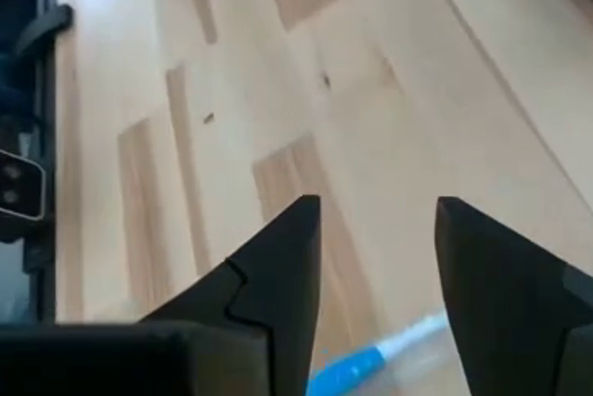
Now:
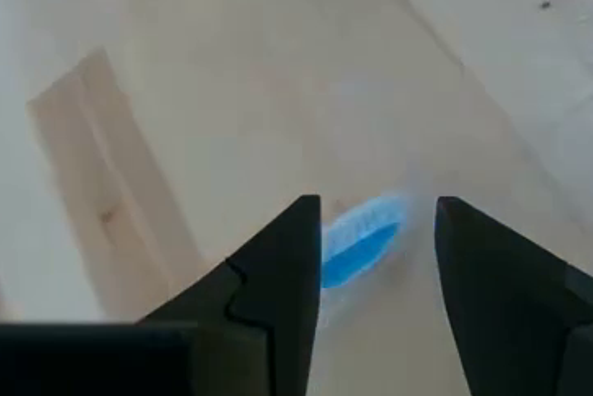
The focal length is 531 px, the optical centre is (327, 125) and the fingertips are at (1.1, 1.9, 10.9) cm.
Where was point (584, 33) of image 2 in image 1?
out of view
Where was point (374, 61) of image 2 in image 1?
[512, 176]
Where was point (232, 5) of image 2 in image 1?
[411, 121]
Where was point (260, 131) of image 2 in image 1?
[423, 213]
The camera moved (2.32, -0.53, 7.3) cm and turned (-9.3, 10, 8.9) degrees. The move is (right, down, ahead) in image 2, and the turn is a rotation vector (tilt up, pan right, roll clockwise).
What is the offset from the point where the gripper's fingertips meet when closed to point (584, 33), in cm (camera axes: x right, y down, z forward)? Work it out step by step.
Match in image 1: out of view, so can't triangulate
Estimated depth ≈ 13.4 cm
Right of the camera = (x − centre x) × depth / focal length = (584 − 327) × 13.4 / 531 = 6.5 cm
Down from the camera = (y − centre y) × depth / focal length = (33 − 125) × 13.4 / 531 = -2.3 cm
Offset = (right, down, depth) − fingertips = (6.5, -2.3, 13.4) − (1.1, 1.9, 10.9) = (5.4, -4.2, 2.5) cm
Is that point where the fingertips would close? no
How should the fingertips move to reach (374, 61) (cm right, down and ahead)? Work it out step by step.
Match in image 1: (512, 176)
Lens distortion: small
Without the rotation = (512, 176) rotated by (9.3, -10, -8.9) degrees = (412, 68)
Parallax in x = 412 − 374 = 38 px
Pixels from centre = 412 − 327 = 85 px
Depth = (focal length × move right − pixels from centre × move ahead) / parallax = (531 × 2.32 − 85 × 7.3) / 38 = (1231.92 − 620.5) / 38 = 611.42 / 38 = 16.1 cm
Right of the camera = (x − centre x) × depth / focal length = (374 − 327) × 16.1 / 531 = 1.4 cm
Down from the camera = (y − centre y) × depth / focal length = (61 − 125) × 16.1 / 531 = -1.9 cm
Offset = (right, down, depth) − fingertips = (1.4, -1.9, 16.1) − (1.1, 1.9, 10.9) = (0.3, -3.8, 5.2) cm
Is that point where the fingertips would close? no
